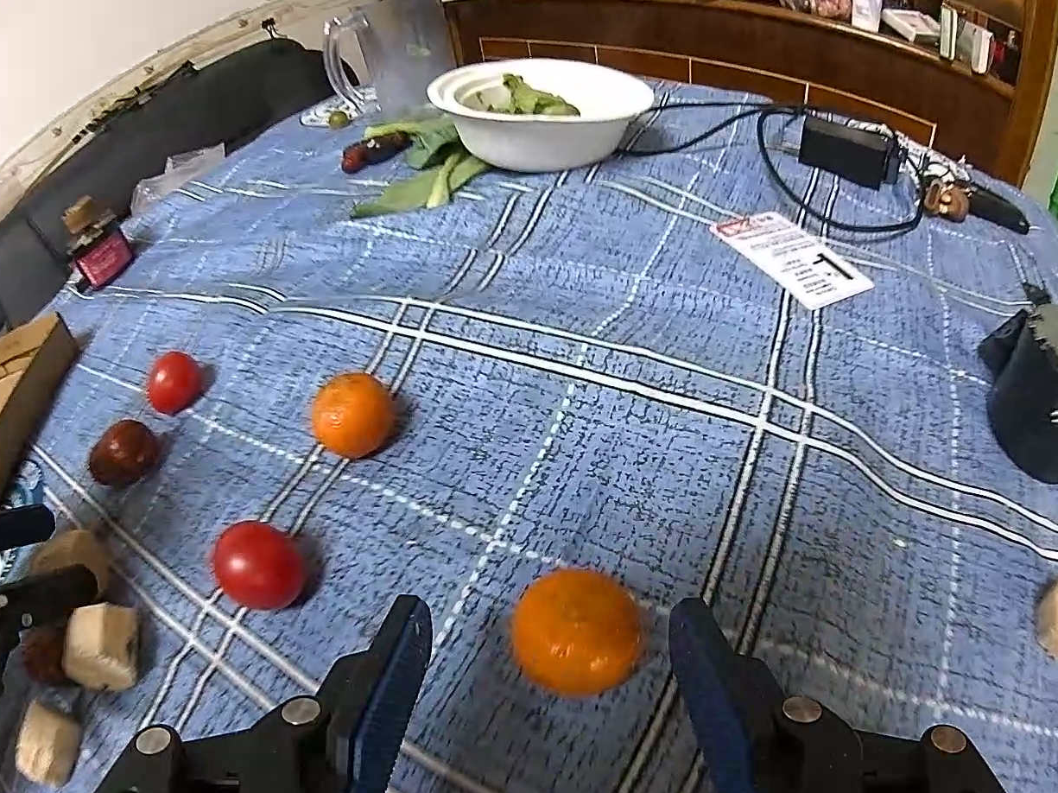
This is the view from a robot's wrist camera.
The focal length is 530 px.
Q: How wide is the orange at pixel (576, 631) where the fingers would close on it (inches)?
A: 1.4
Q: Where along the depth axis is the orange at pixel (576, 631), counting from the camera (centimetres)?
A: 12.6
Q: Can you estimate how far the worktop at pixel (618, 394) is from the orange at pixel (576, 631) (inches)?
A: 3.9
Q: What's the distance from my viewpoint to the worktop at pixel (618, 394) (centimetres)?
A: 19.6
